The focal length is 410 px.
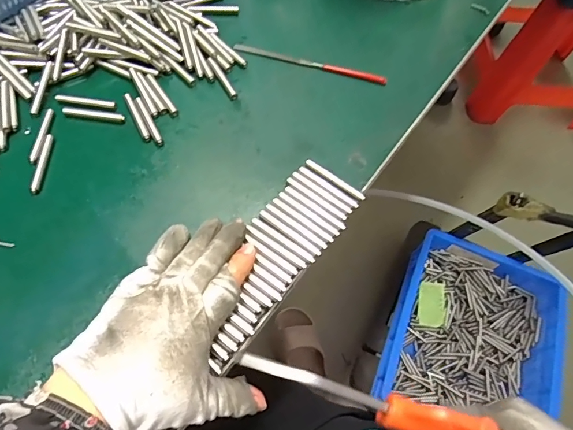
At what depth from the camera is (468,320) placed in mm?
973

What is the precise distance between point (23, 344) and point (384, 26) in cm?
46.7

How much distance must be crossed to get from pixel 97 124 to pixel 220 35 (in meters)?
0.168

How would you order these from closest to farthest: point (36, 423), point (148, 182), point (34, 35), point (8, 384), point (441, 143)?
1. point (36, 423)
2. point (8, 384)
3. point (148, 182)
4. point (34, 35)
5. point (441, 143)

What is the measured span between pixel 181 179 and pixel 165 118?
7.0 centimetres

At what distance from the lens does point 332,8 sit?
52.5 cm

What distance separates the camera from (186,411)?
23.5 centimetres

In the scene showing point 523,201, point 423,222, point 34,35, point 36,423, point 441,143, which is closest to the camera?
point 36,423

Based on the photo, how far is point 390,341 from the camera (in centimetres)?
93.1

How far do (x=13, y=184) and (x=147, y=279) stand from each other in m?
0.162

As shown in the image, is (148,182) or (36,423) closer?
(36,423)

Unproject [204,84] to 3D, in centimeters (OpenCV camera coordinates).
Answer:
(-8.3, -13.2, 40.5)

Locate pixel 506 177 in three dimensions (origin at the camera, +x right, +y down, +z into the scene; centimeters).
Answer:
(73.0, -12.7, 144.4)

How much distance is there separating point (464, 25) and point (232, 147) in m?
0.329

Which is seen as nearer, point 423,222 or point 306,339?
point 306,339

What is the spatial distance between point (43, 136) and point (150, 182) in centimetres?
10.9

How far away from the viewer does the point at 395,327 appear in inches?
36.79

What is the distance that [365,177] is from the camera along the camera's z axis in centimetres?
36.3

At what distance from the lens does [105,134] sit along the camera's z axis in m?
0.363

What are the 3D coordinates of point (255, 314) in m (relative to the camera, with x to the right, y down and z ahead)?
(-0.023, 0.071, 0.290)

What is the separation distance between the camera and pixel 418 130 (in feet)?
4.620

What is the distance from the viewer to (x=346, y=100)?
41.5cm

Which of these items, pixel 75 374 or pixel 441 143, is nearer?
pixel 75 374
